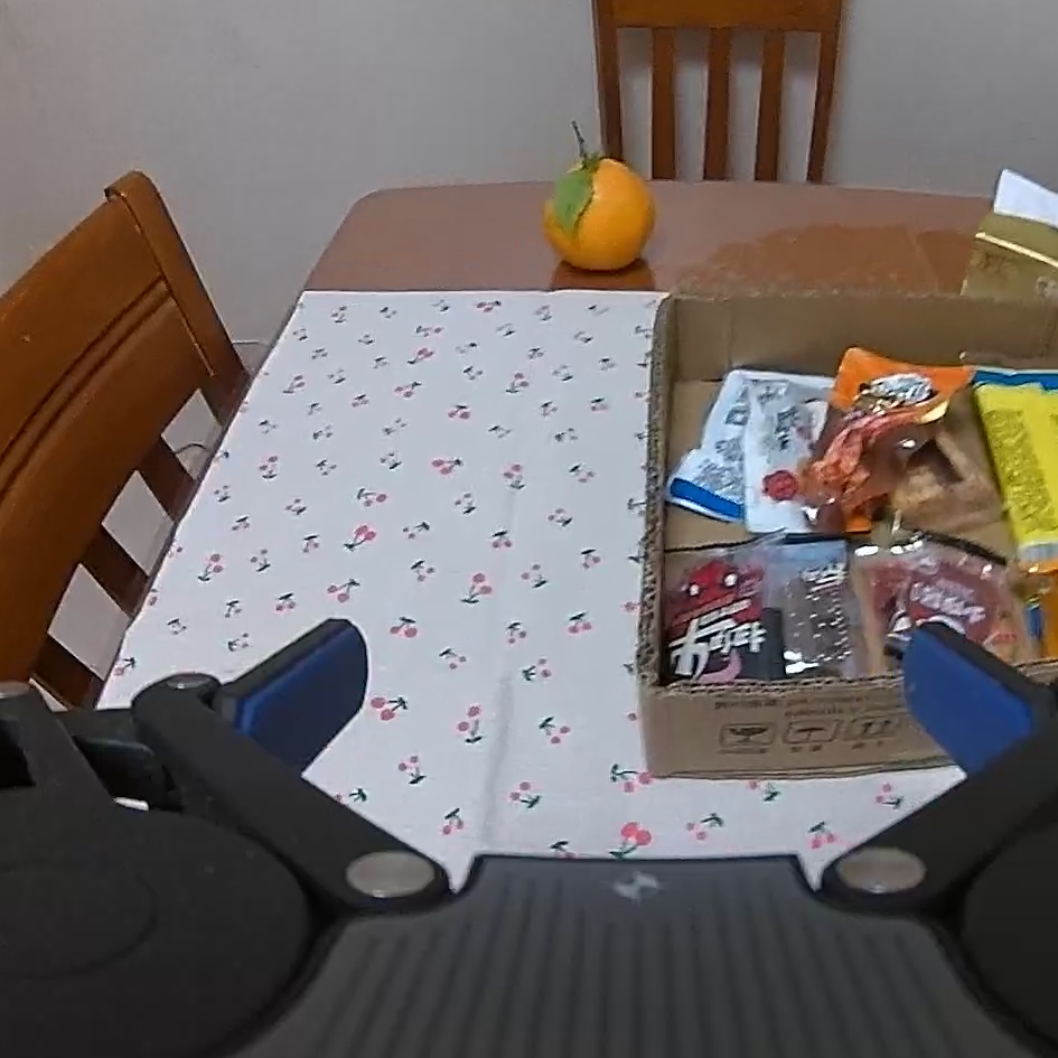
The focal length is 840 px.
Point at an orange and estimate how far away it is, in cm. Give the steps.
Position in the image: (598, 212)
Edges: (575, 266), (623, 162)
Size in the image = sqrt((623 - 575)**2 + (266 - 162)**2) = 115 px
True size ~ 8.2 cm
Depth = focal length * true size / size in the image = 840 * 8.2 / 115 = 59.9 cm
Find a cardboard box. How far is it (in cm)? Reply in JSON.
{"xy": [803, 727], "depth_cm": 28.8}
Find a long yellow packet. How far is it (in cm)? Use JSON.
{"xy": [1039, 443], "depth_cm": 40.8}
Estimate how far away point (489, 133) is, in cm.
133.5
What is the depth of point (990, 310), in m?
0.454
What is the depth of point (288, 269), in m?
1.535
